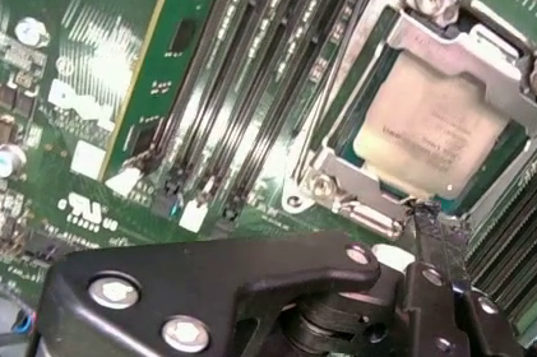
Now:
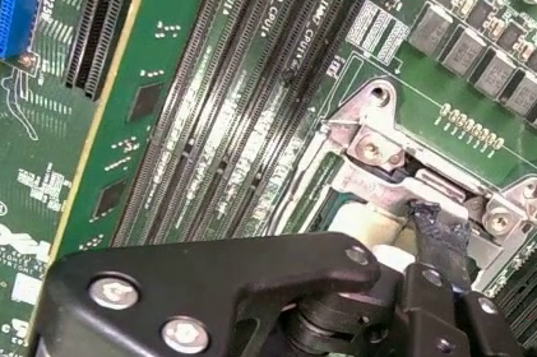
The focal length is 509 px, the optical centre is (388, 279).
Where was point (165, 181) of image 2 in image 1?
[228, 39]
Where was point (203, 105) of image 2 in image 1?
out of view
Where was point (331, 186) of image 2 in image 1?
[386, 43]
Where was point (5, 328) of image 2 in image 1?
[61, 204]
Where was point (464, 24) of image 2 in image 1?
out of view
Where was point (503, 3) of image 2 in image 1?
out of view
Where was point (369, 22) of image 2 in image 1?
out of view
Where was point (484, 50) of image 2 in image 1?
out of view
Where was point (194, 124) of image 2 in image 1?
out of view
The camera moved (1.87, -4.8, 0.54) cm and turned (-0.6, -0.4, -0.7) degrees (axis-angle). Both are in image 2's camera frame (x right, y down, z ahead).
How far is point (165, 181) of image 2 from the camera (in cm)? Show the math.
Same point in image 1: (228, 39)
Lens distortion: small
Corrected for the turn = (228, 39) rotated by (0.6, 0.4, 0.7) degrees = (234, 31)
Disparity in y = 31 - 181 = -150 px
Pixels from centre = 31 - 279 = -248 px
Depth = (focal length × move down - pixels from centre × move ahead) / disparity = (509 × (-4.8) - (-248) × 0.54) / (-150) = (-2443.2 - (-133.92)) / (-150) = -2309.28 / (-150) = 15.4 cm
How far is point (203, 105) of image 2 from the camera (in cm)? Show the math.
Same point in image 1: out of view, so can't triangulate
Estimated depth ≈ 13.6 cm
